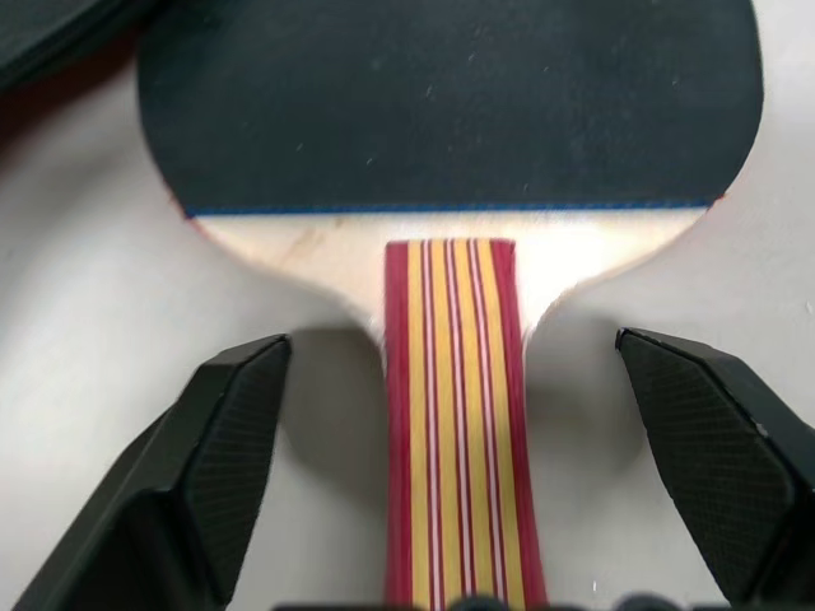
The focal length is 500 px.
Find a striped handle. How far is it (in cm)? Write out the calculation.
Location: (453, 409)
Endpoints: (390, 426), (524, 422)
Size in the image = sqrt((524 - 390)^2 + (426 - 422)^2) = 134 px
Real size: about 2.3 cm
Distance = focal length * real size / size in the image = 500 * 2.3 / 134 = 8.6 cm
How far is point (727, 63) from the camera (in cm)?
12.1
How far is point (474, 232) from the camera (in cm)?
10.9
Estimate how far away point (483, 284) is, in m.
0.094
